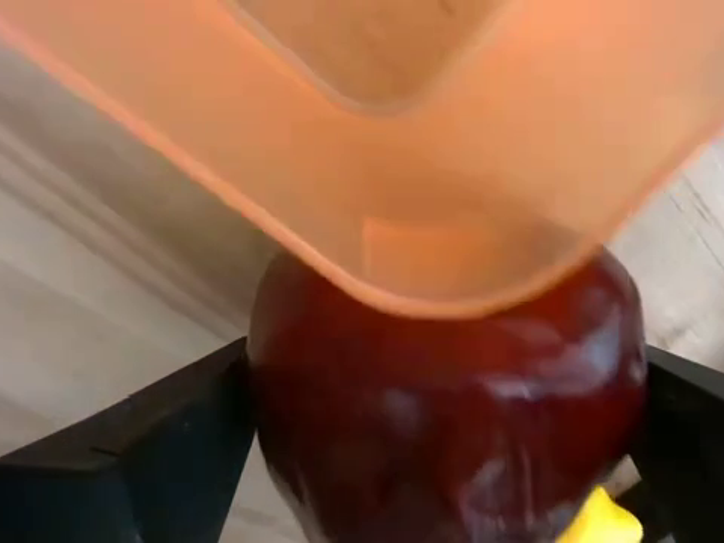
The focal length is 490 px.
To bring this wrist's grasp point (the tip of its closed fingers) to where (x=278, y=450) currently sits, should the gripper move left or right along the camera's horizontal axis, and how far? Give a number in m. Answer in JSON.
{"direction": "left", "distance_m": 0.032}

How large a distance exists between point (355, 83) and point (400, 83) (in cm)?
1.0

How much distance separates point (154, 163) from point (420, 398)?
8.3cm

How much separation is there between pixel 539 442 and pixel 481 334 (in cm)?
1.8

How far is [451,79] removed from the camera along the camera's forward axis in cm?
10.8

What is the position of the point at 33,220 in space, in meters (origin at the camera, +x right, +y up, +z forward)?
(-0.075, 0.012, 0.117)

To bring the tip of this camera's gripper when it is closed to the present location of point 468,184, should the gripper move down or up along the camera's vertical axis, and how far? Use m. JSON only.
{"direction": "up", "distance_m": 0.040}

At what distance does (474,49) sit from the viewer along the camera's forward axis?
4.15 inches

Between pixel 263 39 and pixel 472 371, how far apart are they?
80 millimetres

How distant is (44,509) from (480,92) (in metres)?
0.10

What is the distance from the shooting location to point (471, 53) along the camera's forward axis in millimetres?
106

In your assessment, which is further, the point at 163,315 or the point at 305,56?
the point at 163,315

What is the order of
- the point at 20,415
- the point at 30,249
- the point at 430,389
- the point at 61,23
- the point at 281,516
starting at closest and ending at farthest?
the point at 430,389 → the point at 61,23 → the point at 30,249 → the point at 20,415 → the point at 281,516

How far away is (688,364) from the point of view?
0.275ft

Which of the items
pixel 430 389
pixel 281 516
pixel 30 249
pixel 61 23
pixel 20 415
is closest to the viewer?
pixel 430 389

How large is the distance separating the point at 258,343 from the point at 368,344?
0.02 metres

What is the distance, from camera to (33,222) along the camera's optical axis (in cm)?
11.7

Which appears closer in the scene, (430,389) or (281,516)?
(430,389)

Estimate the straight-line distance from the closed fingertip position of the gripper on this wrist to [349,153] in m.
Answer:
0.05

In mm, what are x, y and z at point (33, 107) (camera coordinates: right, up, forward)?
(-68, 34, 106)

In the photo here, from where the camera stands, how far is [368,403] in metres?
0.07

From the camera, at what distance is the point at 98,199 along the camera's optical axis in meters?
0.12

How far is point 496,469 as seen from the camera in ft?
0.22

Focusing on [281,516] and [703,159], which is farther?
[281,516]

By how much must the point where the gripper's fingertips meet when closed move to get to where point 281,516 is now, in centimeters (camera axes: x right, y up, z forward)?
(-4.6, -6.6, 6.3)

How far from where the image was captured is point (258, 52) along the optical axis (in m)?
0.10

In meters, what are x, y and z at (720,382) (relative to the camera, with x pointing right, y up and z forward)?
(0.059, -0.018, 0.076)
